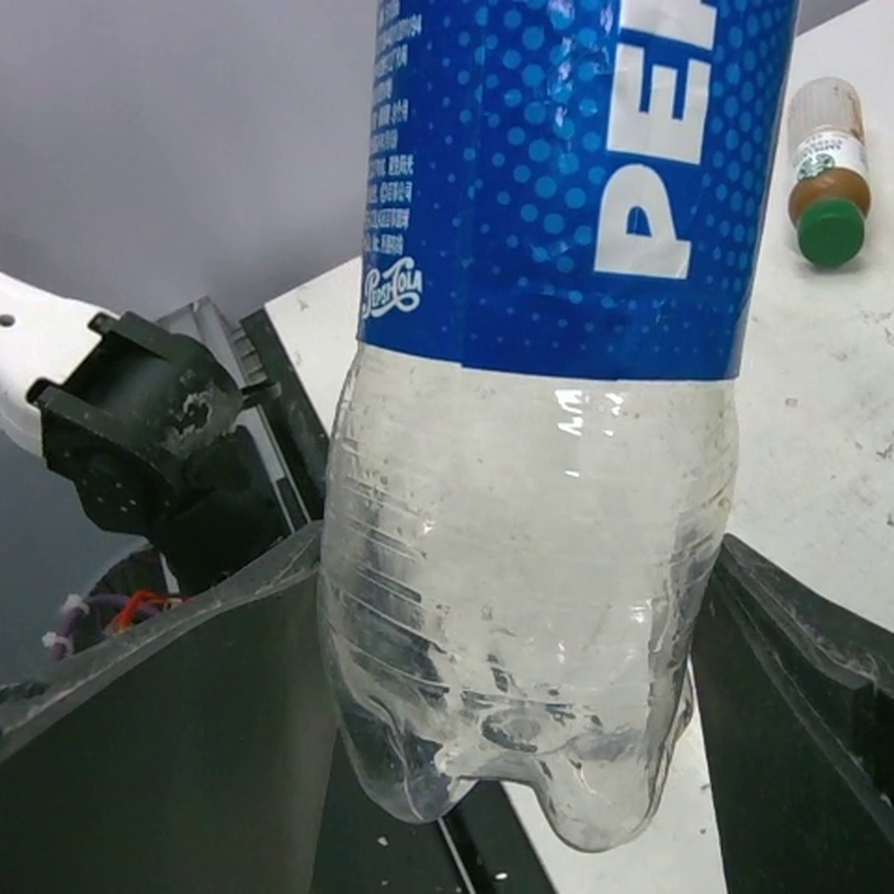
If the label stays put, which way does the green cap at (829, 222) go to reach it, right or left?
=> Left.
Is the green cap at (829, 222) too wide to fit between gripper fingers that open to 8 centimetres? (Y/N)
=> N.
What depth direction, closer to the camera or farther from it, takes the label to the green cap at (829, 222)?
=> Farther.
